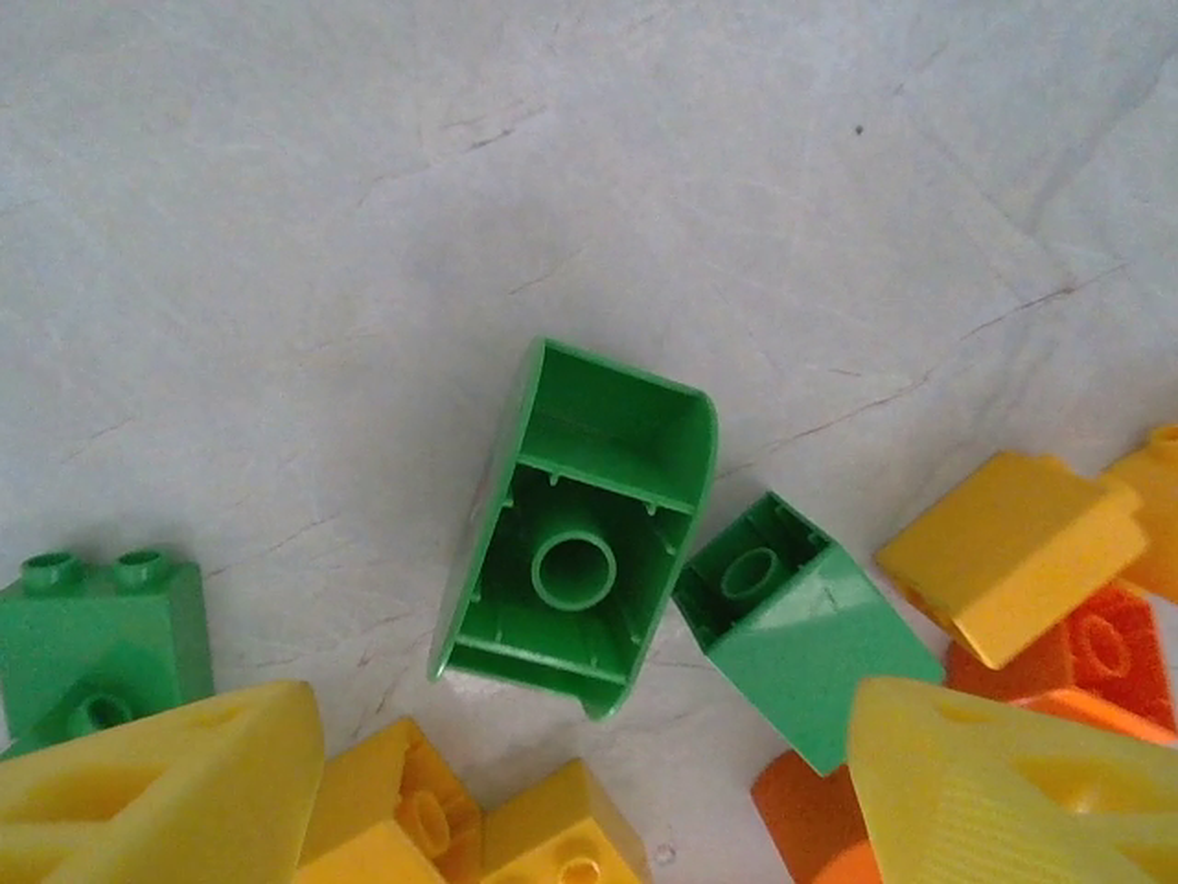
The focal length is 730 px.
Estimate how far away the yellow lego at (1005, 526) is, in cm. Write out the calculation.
True size ≈ 3.4 cm
Opposite edges: (967, 479), (1073, 609)
Size in the image = √((1073 - 967)² + (609 - 479)²) = 168 px
Depth = focal length × true size / size in the image = 730 × 3.4 / 168 = 14.8 cm
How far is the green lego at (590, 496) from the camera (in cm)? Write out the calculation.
True size ≈ 5.6 cm
Opposite edges: (527, 683), (634, 369)
Size in the image = √((634 - 527)² + (683 - 369)²) = 332 px
Depth = focal length × true size / size in the image = 730 × 5.6 / 332 = 12.3 cm
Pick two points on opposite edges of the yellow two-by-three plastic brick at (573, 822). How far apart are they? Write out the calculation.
True size ≈ 3.2 cm
Opposite edges: (486, 822), (626, 822)
Size in the image = 626 - 486 = 140 px
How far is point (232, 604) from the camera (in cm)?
15.0
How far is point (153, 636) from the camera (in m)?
0.13
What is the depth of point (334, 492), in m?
0.15
